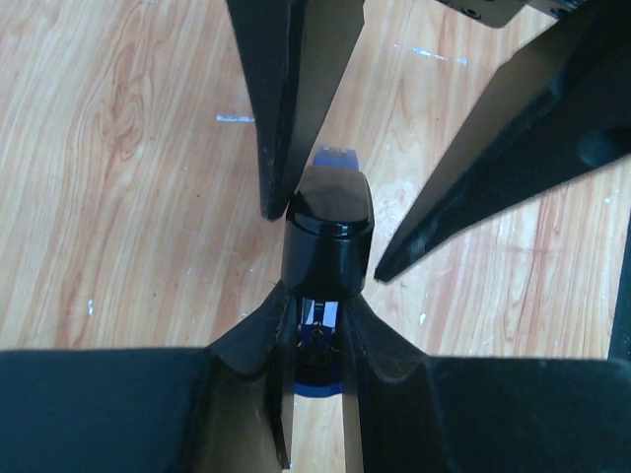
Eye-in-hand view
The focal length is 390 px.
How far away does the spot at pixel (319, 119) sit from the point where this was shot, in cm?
11.4
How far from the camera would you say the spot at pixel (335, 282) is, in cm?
11.3
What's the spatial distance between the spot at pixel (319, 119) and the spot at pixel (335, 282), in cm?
4.8
